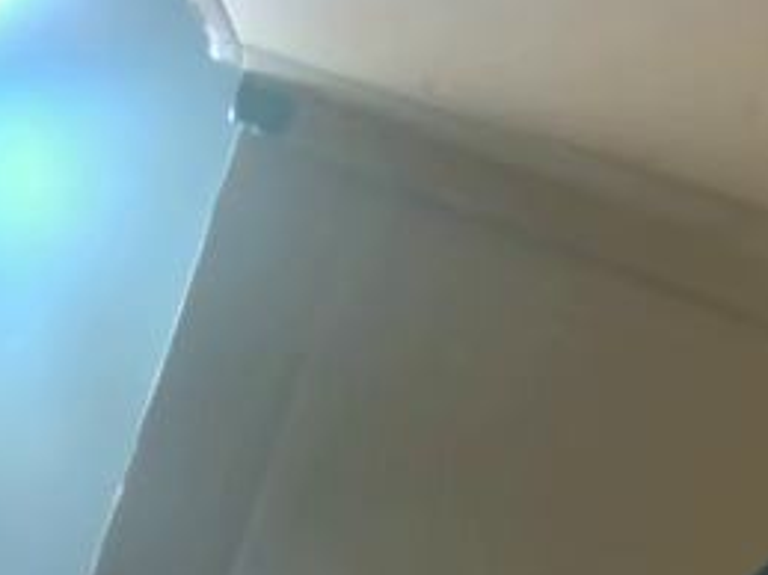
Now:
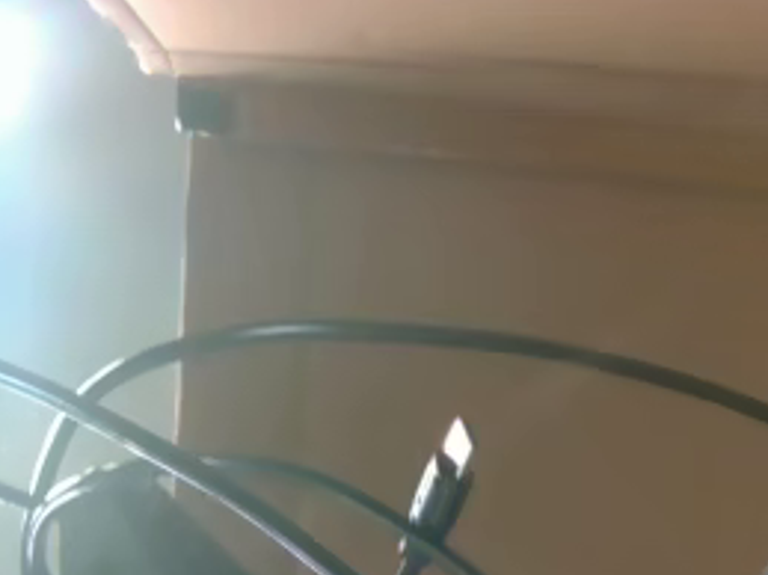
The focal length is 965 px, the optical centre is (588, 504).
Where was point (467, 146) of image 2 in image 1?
[504, 209]
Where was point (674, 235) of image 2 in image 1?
[678, 341]
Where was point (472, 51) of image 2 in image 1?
[533, 125]
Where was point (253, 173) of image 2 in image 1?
[294, 179]
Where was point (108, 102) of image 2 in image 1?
[152, 65]
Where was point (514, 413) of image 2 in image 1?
[486, 468]
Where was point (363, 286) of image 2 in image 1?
[372, 312]
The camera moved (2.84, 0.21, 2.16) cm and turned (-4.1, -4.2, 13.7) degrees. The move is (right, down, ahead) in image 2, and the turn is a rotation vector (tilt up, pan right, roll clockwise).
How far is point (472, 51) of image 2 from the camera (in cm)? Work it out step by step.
Match in image 1: (533, 125)
Lens distortion: small
Corrected for the turn = (533, 125) rotated by (4.1, 4.2, -13.7) degrees = (504, 62)
Disparity in x = 504 - 472 = 32 px
Pixels from centre = 504 - 588 = -84 px
Depth = (focal length * move right - pixels from centre * move ahead) / disparity = (965 * 2.84 - (-84) * 2.16) / 32 = (2740.6 - (-181.44)) / 32 = 2922.04 / 32 = 91.3 cm
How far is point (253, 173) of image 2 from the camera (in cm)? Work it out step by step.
Match in image 1: (294, 179)
Lens distortion: small
Corrected for the turn = (294, 179) rotated by (4.1, 4.2, -13.7) degrees = (287, 181)
Disparity in x = 287 - 253 = 34 px
Pixels from centre = 287 - 588 = -301 px
Depth = (focal length * move right - pixels from centre * move ahead) / disparity = (965 * 2.84 - (-301) * 2.16) / 34 = (2740.6 - (-650.16)) / 34 = 3390.76 / 34 = 99.7 cm
